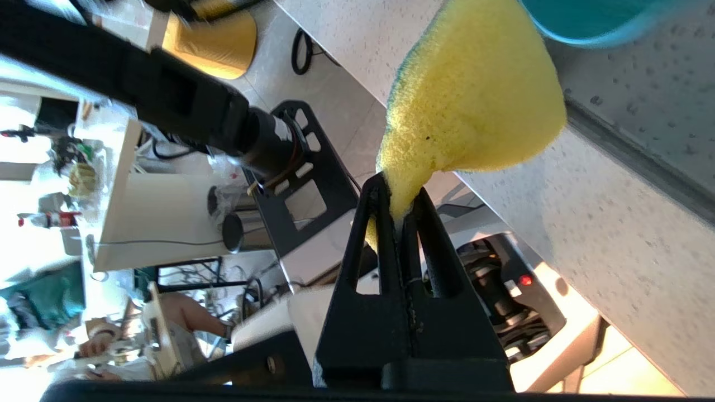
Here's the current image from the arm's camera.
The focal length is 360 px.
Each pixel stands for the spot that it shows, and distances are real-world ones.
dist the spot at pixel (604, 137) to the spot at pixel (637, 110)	3.0 cm.
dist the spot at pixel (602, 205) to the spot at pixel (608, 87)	9.7 cm.
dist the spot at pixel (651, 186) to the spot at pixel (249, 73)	256.5 cm.
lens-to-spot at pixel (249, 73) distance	247.4 cm.
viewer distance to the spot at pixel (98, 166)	164.1 cm.
